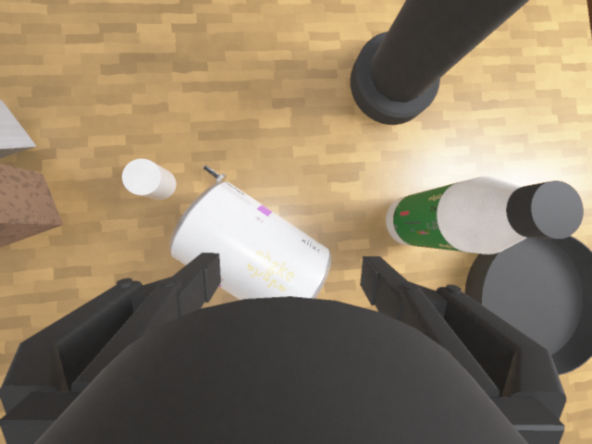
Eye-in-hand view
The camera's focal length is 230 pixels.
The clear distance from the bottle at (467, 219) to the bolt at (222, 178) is 6.6in.
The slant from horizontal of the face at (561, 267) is 0 degrees.
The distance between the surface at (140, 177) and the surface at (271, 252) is 5.2in.
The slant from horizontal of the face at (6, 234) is 90 degrees.
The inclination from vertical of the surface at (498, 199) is 28 degrees.
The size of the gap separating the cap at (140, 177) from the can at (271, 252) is 1.7in.
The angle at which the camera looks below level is 84 degrees.
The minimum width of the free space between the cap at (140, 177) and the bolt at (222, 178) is 1.2in.
